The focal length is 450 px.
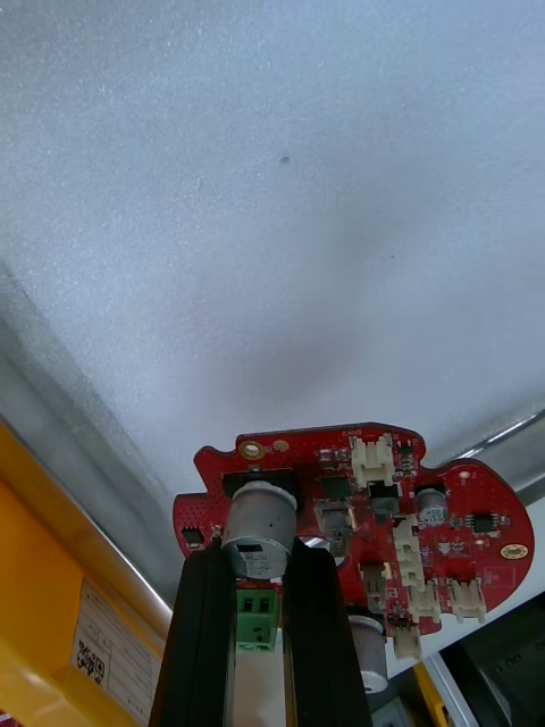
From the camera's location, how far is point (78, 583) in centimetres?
15.9

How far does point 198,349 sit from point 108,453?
53 mm

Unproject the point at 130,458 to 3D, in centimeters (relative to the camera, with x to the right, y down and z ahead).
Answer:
(-5.1, 4.1, 17.2)

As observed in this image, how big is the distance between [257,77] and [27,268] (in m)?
0.094

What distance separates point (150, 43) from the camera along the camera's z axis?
0.128 m

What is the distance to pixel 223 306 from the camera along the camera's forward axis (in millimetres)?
159

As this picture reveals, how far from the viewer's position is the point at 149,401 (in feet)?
0.543

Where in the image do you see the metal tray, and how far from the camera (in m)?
(283, 138), 0.144 m

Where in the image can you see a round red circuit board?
(455, 534)

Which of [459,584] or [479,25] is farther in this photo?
[479,25]

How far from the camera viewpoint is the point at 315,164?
14.9cm

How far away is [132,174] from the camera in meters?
0.139

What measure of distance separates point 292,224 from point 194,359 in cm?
5.9

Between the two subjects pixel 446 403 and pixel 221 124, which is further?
pixel 446 403

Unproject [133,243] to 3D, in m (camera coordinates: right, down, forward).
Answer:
(-0.042, -0.036, 0.146)

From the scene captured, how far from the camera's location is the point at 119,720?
5.58 inches

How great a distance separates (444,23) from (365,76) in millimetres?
31

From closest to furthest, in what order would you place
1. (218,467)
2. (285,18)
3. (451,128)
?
1. (218,467)
2. (285,18)
3. (451,128)

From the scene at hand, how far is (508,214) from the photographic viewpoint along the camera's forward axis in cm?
17.1
